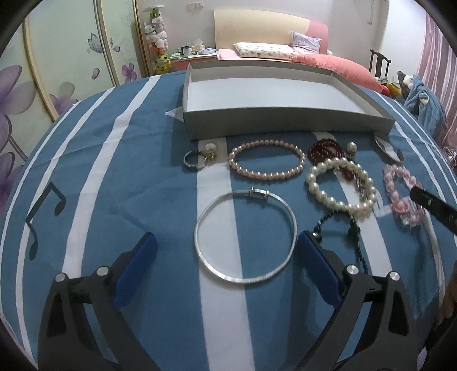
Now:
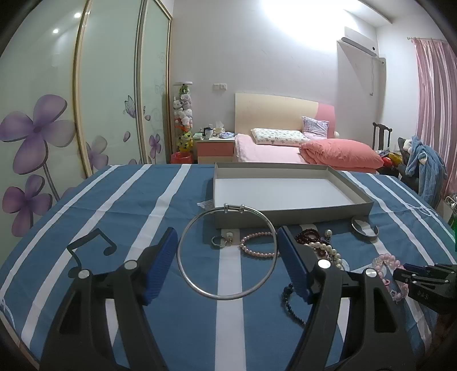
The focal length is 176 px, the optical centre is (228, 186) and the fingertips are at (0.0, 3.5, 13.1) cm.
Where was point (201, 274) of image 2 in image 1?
[170, 215]
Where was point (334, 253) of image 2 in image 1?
[365, 178]
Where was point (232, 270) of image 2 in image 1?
[218, 204]
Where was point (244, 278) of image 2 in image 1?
[239, 215]
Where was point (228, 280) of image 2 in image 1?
[213, 221]
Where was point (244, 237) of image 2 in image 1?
[234, 149]
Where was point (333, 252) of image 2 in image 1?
[364, 175]
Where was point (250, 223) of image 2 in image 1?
[241, 128]
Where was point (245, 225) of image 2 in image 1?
[234, 130]
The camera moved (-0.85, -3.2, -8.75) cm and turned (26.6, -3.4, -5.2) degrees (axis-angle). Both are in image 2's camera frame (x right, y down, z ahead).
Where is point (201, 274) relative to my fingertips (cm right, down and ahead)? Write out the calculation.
Same point in image 1: (170, 215)
Lens distortion: large, but it mostly cancels out here
Corrected for the turn = (170, 215) rotated by (-26.6, 3.4, 5.2) degrees = (164, 305)
Parallax in x = 164 - 201 = -37 px
Pixels from centre = 164 - 228 = -64 px
Depth = (focal length * move right - pixels from centre * move ahead) / parallax = (176 * (-0.85) - (-64) * (-8.75)) / (-37) = (-149.6 - 560) / (-37) = -709.6 / (-37) = 19.2 cm
Right of the camera: about -3.2 cm
Down from the camera: about 10.6 cm
Offset = (right, down, depth) - fingertips = (-3.2, 10.6, 19.2) - (0.0, 3.5, 13.1) = (-3.2, 7.1, 6.1) cm
Between the fingers? no
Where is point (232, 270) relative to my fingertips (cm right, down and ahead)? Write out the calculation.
Same point in image 1: (218, 204)
Lens distortion: too large to triangulate
Depth by eye: about 19.9 cm
Right of the camera: about 0.5 cm
Down from the camera: about 10.4 cm
Offset = (right, down, depth) - fingertips = (0.5, 10.4, 19.9) - (0.0, 3.5, 13.1) = (0.5, 6.9, 6.8) cm
Between the fingers? no
